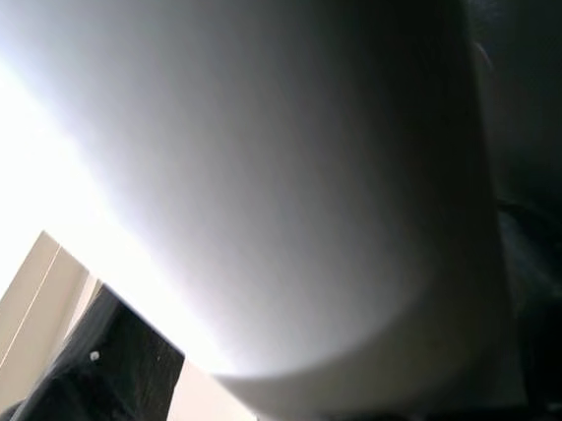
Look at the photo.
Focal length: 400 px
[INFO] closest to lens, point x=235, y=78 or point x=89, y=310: point x=235, y=78
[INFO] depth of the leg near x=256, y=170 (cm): 4.7
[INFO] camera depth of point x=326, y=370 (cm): 6.2
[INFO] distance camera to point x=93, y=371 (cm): 6.4
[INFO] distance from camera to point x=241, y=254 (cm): 5.2
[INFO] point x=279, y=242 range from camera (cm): 5.1
